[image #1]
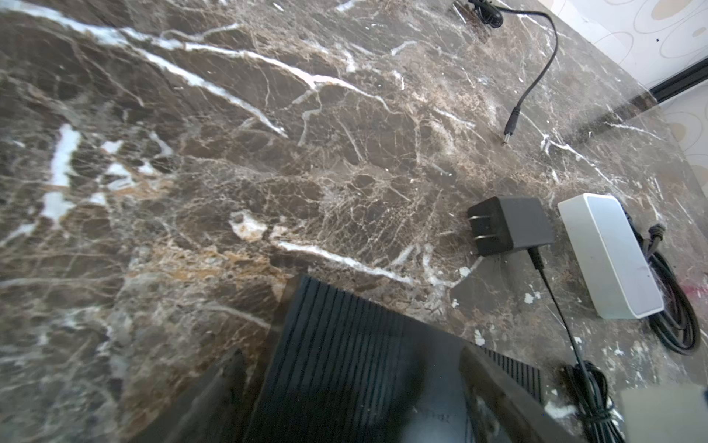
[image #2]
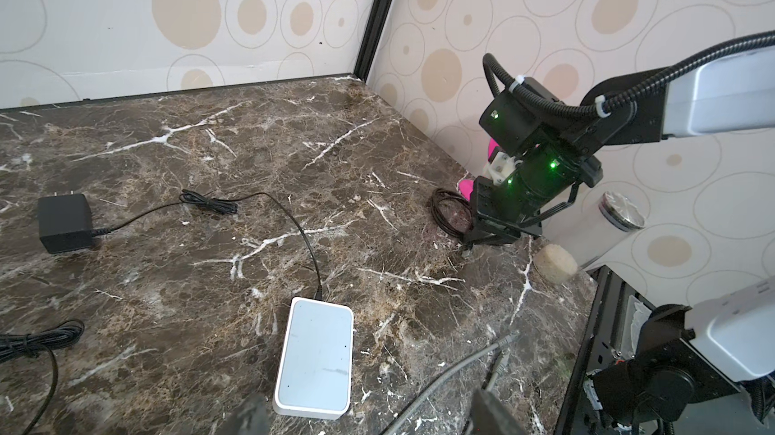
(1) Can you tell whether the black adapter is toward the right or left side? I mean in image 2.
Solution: left
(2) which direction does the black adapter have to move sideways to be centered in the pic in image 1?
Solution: left
